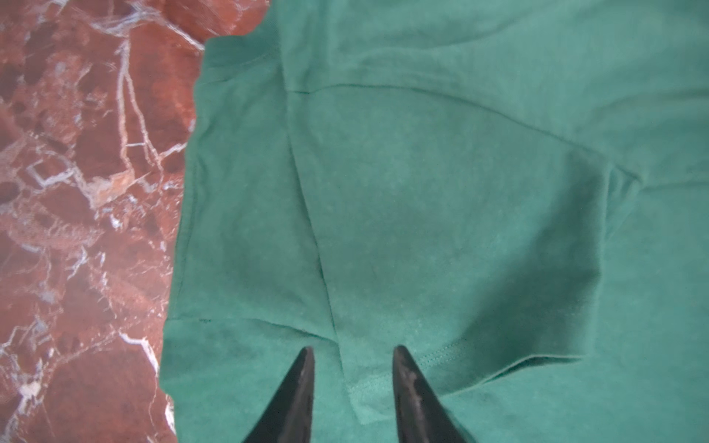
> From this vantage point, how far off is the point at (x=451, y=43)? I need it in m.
0.157 meters
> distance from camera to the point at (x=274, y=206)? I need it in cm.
16.7 centimeters
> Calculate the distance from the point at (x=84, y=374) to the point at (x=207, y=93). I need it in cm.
19.4 centimeters
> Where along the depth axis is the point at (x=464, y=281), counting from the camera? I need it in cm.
16.1 centimeters
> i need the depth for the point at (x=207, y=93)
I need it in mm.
164 millimeters
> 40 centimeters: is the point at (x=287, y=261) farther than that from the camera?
nope
